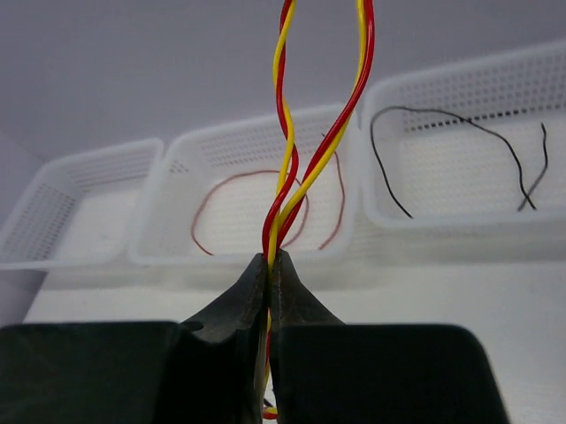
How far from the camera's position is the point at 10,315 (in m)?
0.687

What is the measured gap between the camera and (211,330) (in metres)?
0.069

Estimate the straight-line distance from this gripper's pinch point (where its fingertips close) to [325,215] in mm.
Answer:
408

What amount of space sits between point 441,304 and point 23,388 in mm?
460

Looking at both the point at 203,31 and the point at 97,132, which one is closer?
the point at 203,31

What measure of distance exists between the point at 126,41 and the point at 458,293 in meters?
0.581

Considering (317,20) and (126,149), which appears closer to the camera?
(317,20)

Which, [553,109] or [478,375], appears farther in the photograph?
[553,109]

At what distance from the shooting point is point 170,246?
0.586 m

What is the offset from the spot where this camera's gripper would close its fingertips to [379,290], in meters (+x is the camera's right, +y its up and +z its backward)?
(0.131, -0.081, -0.313)

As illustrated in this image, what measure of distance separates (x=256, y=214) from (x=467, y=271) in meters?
0.334

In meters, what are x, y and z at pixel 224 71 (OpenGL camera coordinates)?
(-0.094, 0.224, -0.543)

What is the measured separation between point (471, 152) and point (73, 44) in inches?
24.68

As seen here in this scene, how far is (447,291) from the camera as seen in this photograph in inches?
16.96

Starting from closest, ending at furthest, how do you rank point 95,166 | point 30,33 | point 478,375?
point 478,375, point 30,33, point 95,166

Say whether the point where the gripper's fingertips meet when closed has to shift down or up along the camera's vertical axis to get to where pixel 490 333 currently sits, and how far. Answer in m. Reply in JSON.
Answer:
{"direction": "down", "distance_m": 0.115}

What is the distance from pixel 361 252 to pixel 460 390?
1.582 feet

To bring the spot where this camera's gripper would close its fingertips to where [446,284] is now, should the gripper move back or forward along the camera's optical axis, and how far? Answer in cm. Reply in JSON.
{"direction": "forward", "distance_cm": 28.7}

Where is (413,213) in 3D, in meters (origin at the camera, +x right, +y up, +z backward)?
(0.185, 0.002, -0.502)

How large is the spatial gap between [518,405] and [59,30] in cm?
75.5

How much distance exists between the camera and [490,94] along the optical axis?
19.75 inches

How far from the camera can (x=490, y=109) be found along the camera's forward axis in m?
0.518

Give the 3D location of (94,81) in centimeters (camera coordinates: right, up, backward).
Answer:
(-32.3, 22.6, -58.6)

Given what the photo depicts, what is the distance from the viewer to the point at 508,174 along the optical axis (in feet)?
1.574

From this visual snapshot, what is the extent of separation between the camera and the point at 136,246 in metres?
0.523

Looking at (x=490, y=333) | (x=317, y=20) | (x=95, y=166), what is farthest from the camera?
(x=95, y=166)

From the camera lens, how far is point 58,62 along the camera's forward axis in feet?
1.836
